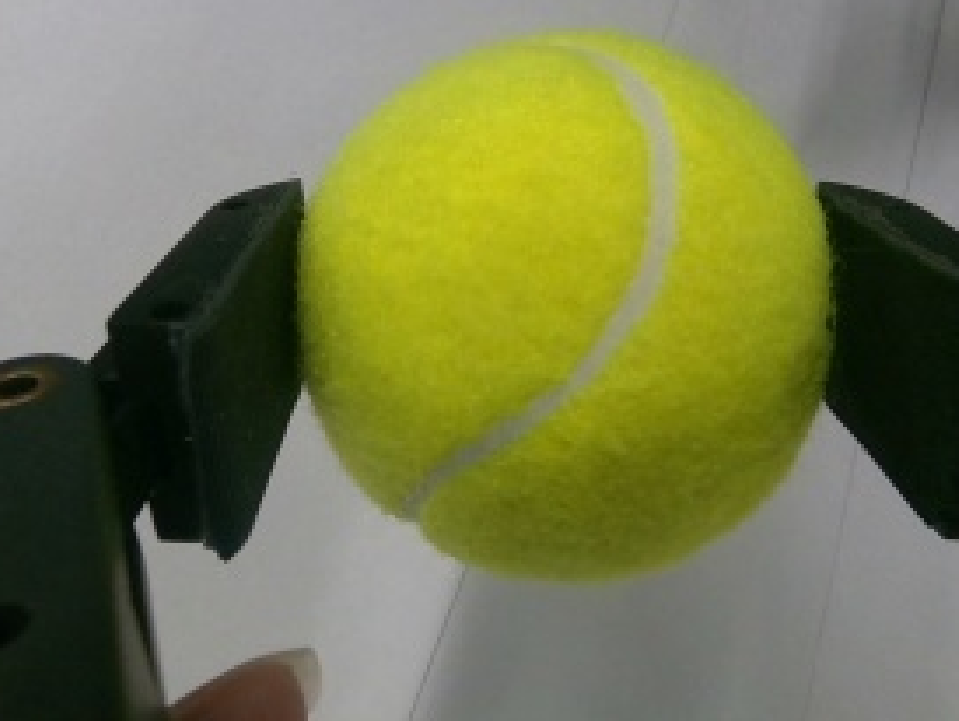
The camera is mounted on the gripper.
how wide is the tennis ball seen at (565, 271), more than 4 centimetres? yes
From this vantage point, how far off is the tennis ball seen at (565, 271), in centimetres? Measured from the camera, the tennis ball seen at (565, 271) is 8.1 centimetres away.
